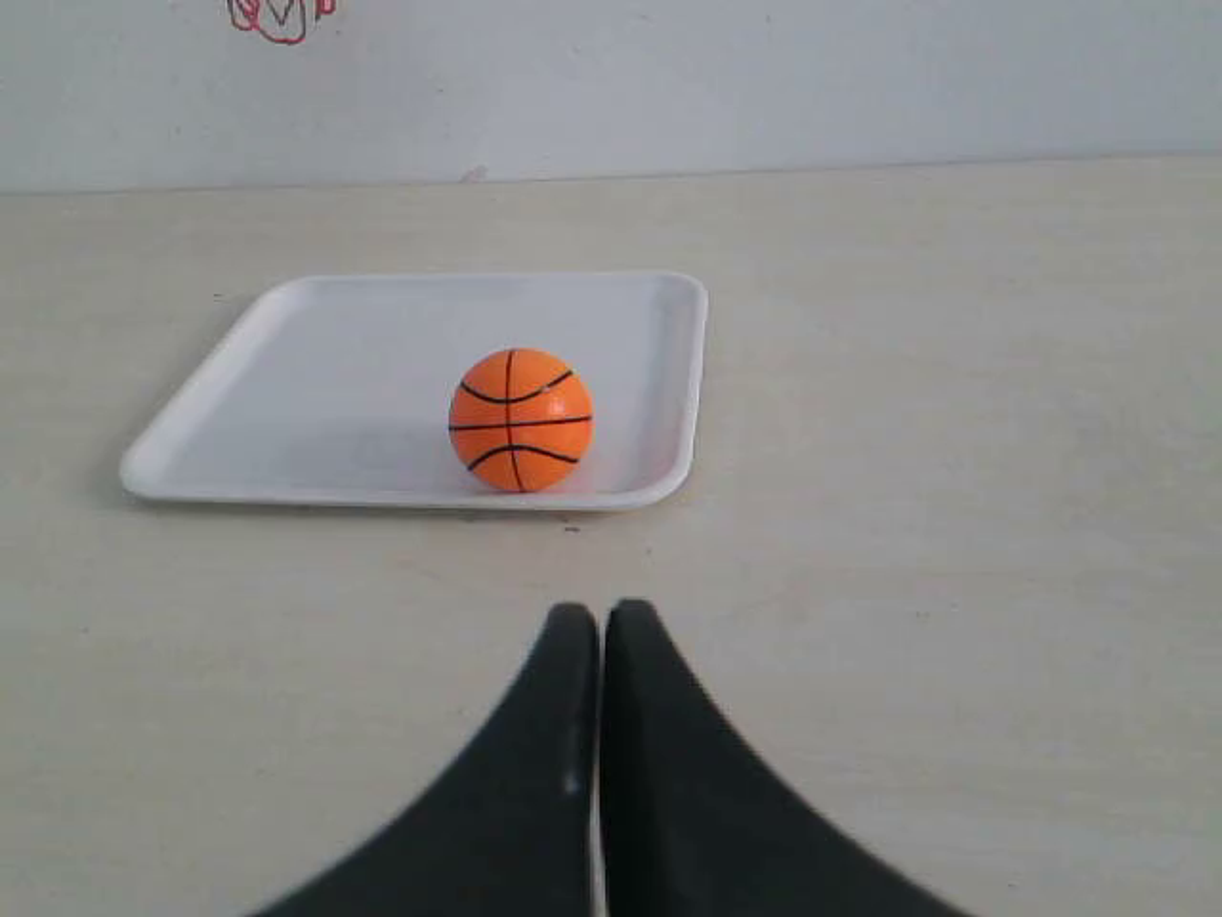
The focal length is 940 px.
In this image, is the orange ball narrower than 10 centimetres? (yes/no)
yes

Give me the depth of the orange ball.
37.1 centimetres

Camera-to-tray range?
49.2 centimetres

